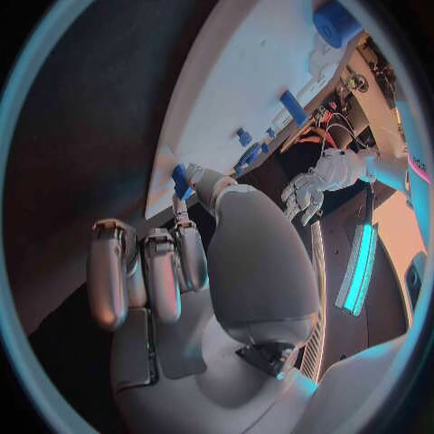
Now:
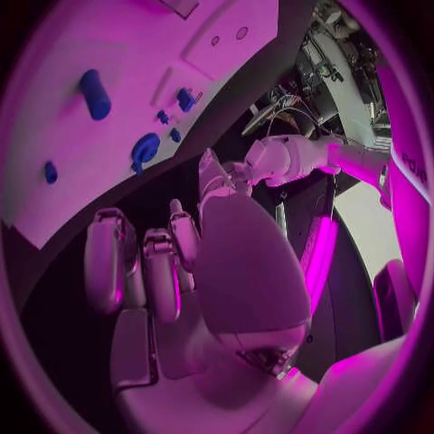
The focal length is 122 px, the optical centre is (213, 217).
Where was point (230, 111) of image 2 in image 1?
[288, 131]
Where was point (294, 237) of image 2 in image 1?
[330, 255]
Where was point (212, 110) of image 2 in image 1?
[282, 131]
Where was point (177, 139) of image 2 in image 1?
[266, 151]
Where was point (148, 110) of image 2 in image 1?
[268, 125]
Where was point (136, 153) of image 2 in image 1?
[247, 156]
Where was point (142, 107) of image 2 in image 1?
[269, 122]
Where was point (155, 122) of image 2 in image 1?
[263, 135]
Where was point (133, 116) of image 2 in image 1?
[263, 126]
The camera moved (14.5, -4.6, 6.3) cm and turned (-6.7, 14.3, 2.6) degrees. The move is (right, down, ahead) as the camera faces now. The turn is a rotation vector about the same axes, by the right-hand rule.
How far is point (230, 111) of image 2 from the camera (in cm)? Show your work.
Same point in image 1: (288, 131)
Lens distortion: too large to triangulate
Depth by eye ≈ 40.6 cm
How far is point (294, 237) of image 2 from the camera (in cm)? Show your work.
Same point in image 1: (330, 255)
Lens distortion: too large to triangulate
Depth by eye ≈ 194.0 cm
